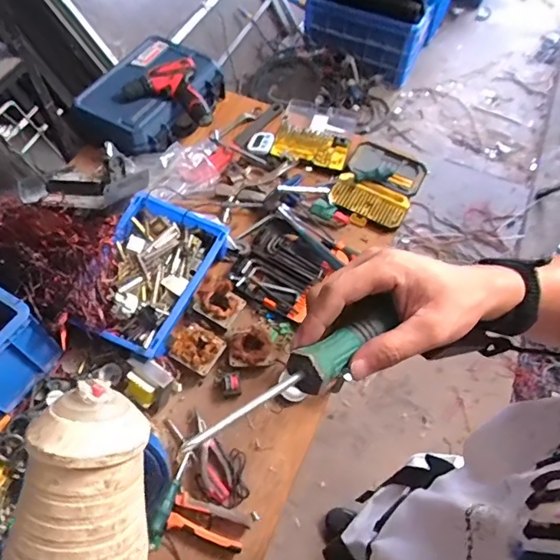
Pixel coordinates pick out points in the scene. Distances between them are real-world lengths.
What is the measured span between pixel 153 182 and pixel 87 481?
1.061 metres

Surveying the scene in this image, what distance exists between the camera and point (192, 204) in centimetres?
113.4

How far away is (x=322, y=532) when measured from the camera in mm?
1427

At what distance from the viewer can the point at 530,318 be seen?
0.374m

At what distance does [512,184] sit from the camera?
2.556 m

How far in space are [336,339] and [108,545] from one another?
0.164m

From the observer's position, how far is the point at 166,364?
0.899 meters

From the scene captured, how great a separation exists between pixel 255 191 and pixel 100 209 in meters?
0.383

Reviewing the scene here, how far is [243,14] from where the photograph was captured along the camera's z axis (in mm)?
2570

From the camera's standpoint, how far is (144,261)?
95.4 centimetres

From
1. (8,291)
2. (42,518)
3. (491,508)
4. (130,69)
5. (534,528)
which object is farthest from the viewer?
(130,69)

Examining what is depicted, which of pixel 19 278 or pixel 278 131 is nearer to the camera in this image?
pixel 19 278

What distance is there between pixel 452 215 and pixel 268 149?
54.59 inches

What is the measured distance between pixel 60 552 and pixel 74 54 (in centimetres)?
211.5

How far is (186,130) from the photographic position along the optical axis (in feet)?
3.881

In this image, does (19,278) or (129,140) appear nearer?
(19,278)

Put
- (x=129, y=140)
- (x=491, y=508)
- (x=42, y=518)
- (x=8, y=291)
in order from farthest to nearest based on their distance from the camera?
(x=129, y=140) > (x=8, y=291) > (x=491, y=508) > (x=42, y=518)

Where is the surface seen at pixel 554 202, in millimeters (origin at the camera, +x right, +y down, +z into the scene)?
(1405, -395, 2442)

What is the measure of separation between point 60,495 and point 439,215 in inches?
91.70

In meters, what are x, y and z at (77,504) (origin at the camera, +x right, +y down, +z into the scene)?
(-0.078, 0.086, 0.182)

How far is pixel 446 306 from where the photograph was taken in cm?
29.9

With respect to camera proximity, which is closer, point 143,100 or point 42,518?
point 42,518

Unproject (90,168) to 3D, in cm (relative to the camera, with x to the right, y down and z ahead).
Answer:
(-49.3, -29.0, 123.8)
